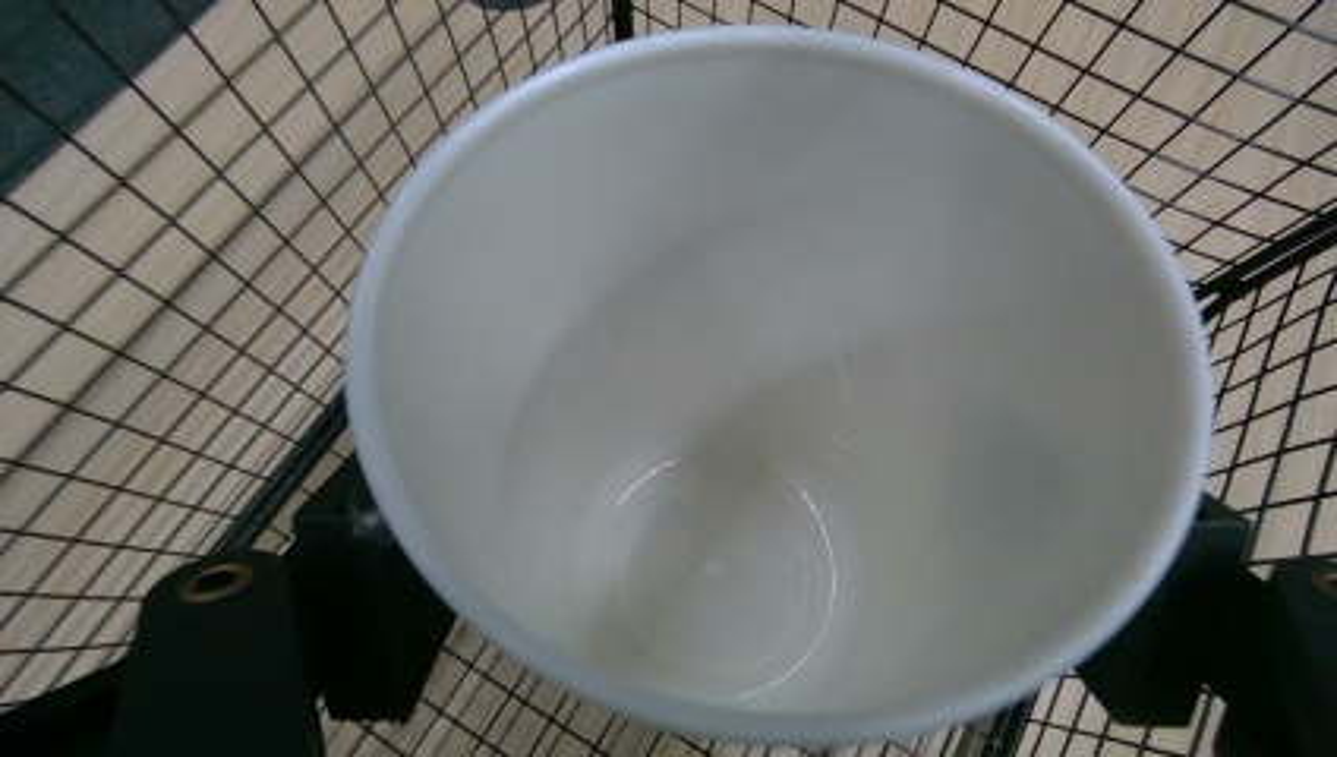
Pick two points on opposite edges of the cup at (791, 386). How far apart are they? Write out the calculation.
Real span ≈ 6.4 cm
Opposite edges: (348, 386), (1209, 386)
Span in pixels = 1209 - 348 = 861 px
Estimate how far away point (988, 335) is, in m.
0.072
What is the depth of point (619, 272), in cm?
8.2
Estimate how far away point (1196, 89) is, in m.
0.261
